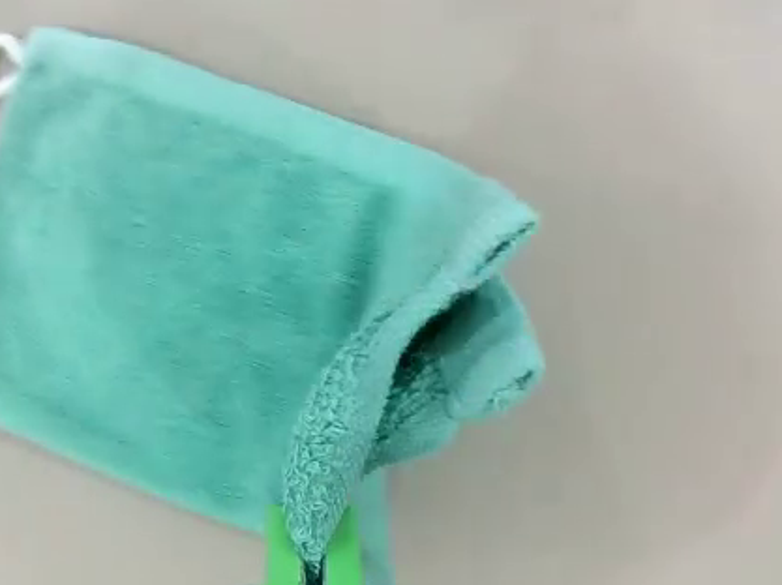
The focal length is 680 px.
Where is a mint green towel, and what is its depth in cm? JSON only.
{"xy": [227, 295], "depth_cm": 28.1}
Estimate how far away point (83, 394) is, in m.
0.285
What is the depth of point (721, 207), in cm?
28.4
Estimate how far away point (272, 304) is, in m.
0.281
